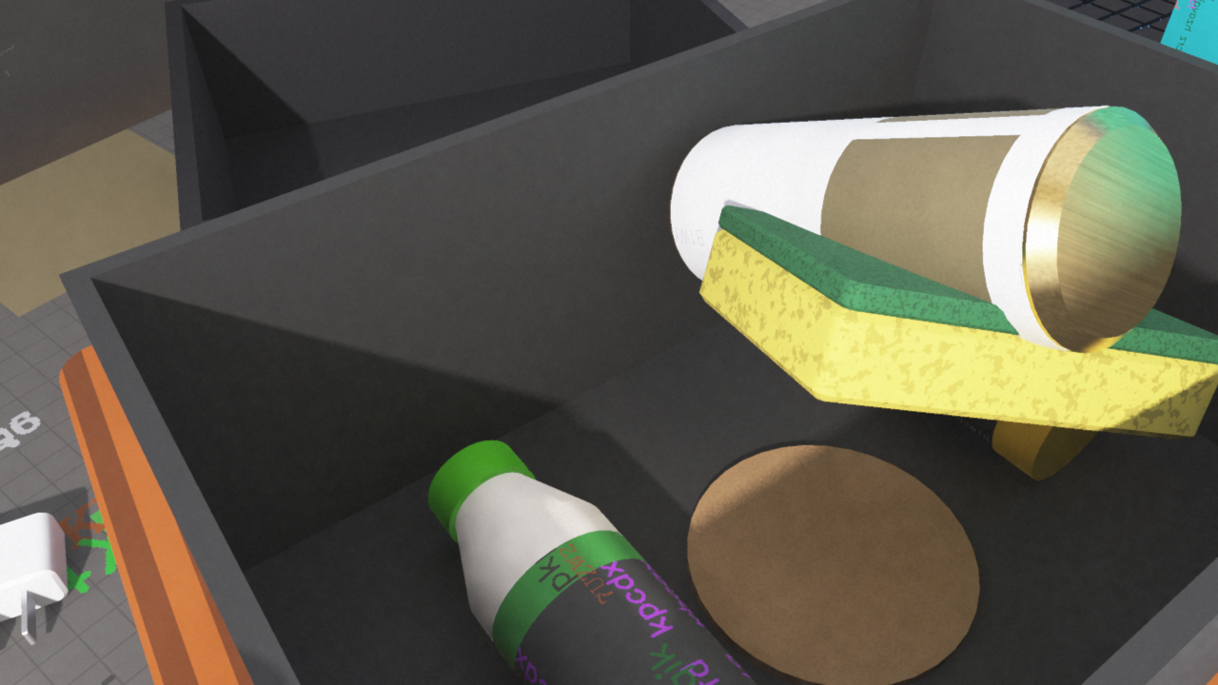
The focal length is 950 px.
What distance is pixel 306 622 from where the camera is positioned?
280mm

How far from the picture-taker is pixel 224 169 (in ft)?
1.433

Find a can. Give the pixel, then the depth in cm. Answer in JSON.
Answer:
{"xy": [965, 206], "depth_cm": 20.4}

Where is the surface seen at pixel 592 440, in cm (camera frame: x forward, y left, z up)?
(33.1, 0.6, -3.4)

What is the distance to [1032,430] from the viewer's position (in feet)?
0.950

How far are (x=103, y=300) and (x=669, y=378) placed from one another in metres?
0.195

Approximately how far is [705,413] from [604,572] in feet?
0.366

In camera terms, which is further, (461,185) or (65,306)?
(65,306)

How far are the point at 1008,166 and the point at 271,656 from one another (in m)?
0.168

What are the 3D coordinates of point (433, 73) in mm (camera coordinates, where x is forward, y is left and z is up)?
(504, 93, 143)

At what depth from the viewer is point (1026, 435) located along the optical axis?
292mm

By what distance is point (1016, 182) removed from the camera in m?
0.195

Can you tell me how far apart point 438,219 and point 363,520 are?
0.350 ft

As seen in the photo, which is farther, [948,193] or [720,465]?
[720,465]

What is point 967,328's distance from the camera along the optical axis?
205 millimetres

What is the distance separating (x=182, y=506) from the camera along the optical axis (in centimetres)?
16.5

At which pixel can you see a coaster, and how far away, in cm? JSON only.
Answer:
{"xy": [832, 568], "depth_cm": 28.6}

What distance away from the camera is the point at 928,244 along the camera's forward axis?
0.213m

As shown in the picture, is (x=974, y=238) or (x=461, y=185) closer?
(x=974, y=238)
